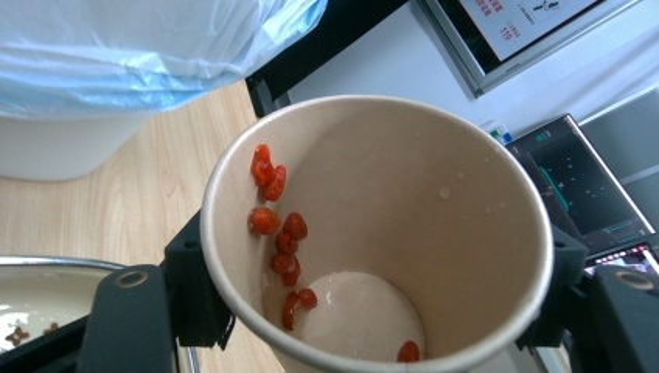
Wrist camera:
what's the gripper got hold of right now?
a paper cup

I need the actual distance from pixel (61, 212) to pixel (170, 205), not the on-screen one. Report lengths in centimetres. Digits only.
9.8

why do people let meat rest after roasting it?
resting helps the meat hold on to its juices when you cut it.

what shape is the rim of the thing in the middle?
round

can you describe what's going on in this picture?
a gripper is holding a paper cup with some small wrinkly red pieces, like dried berries, stuck to the inside. there's a wood-look table below, with a bin lined with a clear bluish plastic bag and part of a metal-rimmed container on the left. some screens are visible on the right.

